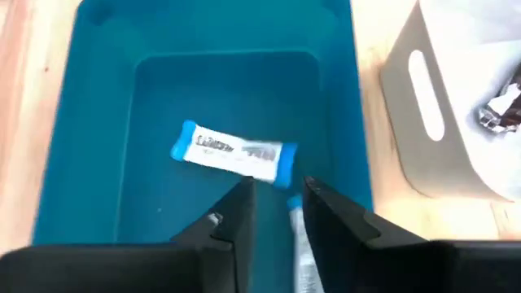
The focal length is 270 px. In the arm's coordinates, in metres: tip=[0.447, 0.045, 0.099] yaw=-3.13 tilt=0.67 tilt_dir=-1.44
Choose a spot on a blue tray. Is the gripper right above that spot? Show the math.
Blue tray: pixel (239, 65)
Spot straight below the gripper: (284, 207)
Offset right in the picture ≈ -0.037 m
Offset up in the picture ≈ 0.121 m
Picture right, in the arm's axes = (cos(yaw), sin(yaw)) = (cos(-3.13), sin(-3.13)) = (-1.000, -0.012)
Picture up, in the arm's axes = (-sin(yaw), cos(yaw)) = (0.012, -1.000)
Move = offset right × picture right + offset up × picture up = -0.037 × (-1.000, -0.012) + 0.121 × (0.012, -1.000) = (0.038, -0.121) m
Goal = tip + move = (0.447, 0.045) + (0.038, -0.121) = (0.485, -0.076) m
Length of the move = √(0.038² + (-0.121)²) = 0.127 m
Lined up (within 0.02 m)? 0.127 ≥ 0.02, so no
